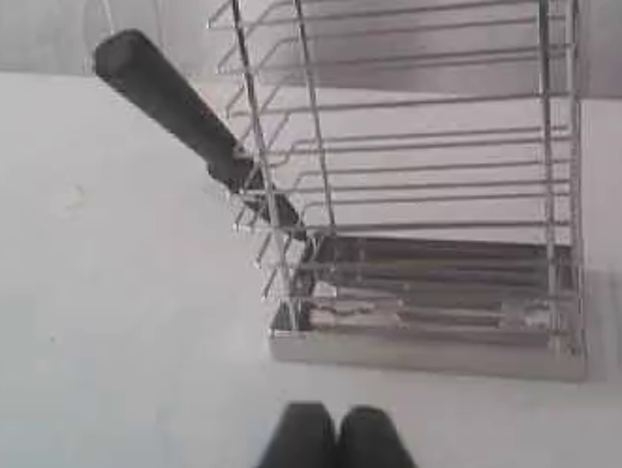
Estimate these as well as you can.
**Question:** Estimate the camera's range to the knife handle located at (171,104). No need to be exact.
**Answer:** 15 in

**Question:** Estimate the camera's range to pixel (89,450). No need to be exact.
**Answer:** 16 in

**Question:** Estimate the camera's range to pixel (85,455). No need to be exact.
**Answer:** 16 in

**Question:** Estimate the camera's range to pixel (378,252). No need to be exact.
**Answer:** 19 in

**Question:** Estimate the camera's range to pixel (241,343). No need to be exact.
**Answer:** 18 in

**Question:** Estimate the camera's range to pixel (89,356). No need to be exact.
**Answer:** 18 in

